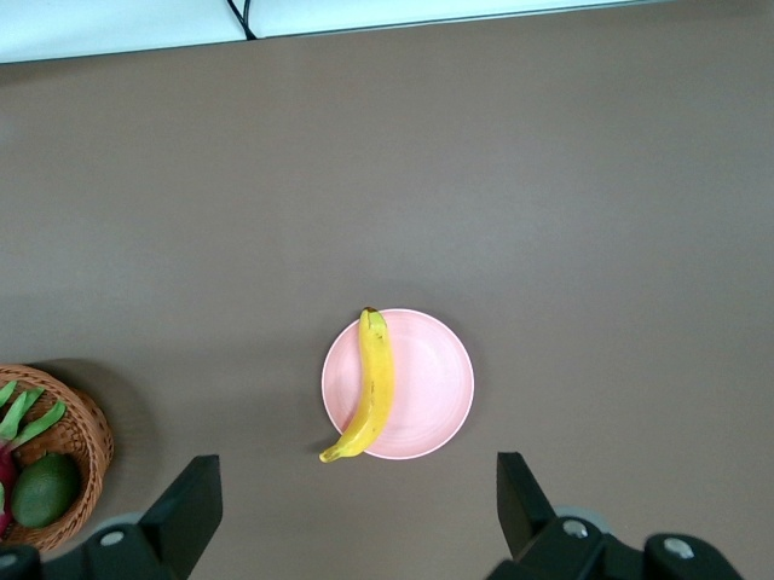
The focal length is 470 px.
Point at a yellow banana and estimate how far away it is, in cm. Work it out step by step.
Location: (373, 388)
Opposite edges: (348, 456), (386, 325)
Size in the image = sqrt((386 - 348)^2 + (456 - 325)^2) = 136 px
Physical size ≈ 17.6 cm
Depth = focal length * physical size / size in the image = 470 * 17.6 / 136 = 60.8 cm
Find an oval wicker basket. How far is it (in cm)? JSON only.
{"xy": [85, 435], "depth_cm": 57.6}
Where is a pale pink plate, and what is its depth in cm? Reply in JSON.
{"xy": [429, 388], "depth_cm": 62.0}
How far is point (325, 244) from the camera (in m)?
0.624
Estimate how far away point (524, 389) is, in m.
0.624
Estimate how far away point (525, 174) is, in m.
0.613
